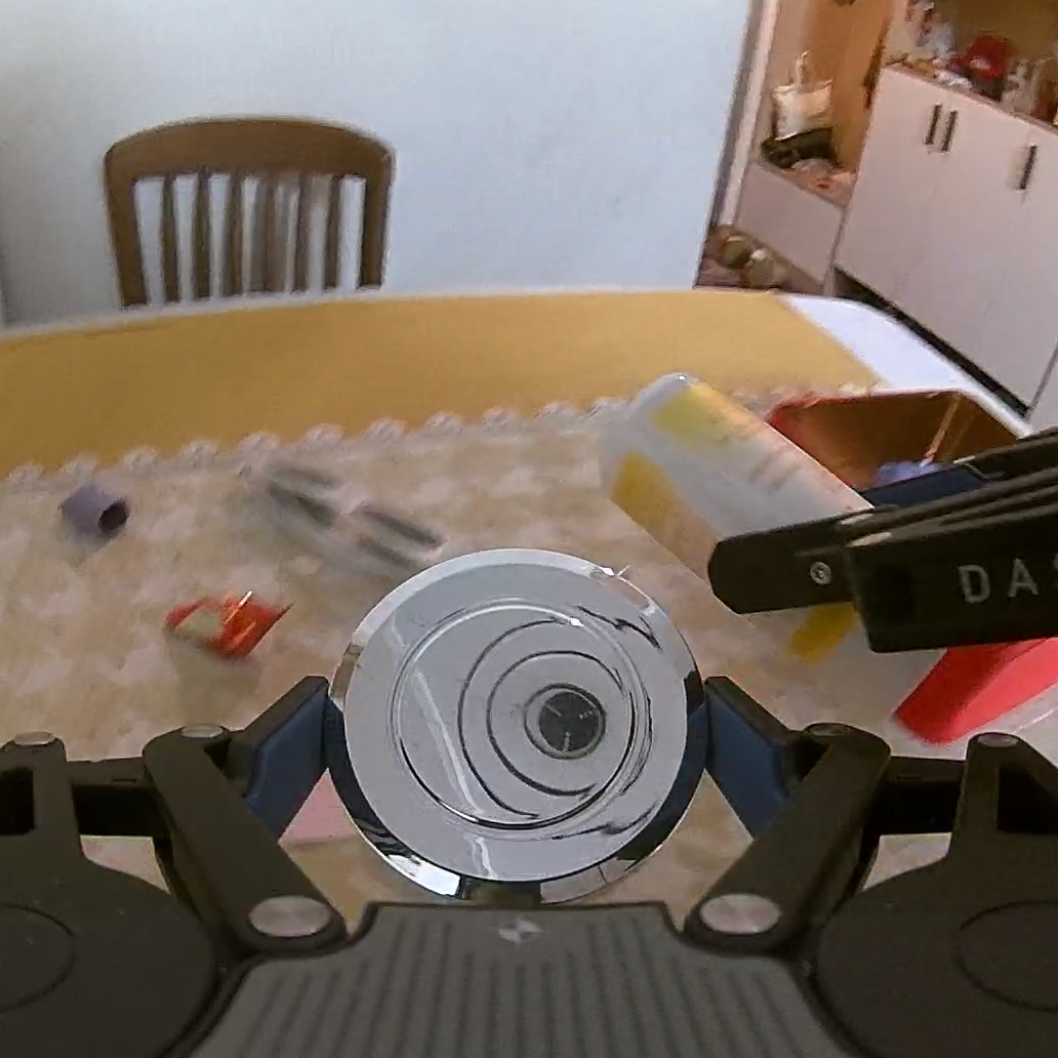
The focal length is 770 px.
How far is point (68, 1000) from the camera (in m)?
0.043
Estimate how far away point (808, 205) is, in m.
2.616
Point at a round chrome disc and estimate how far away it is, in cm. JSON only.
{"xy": [520, 711], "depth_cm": 13.1}
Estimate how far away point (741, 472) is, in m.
0.182
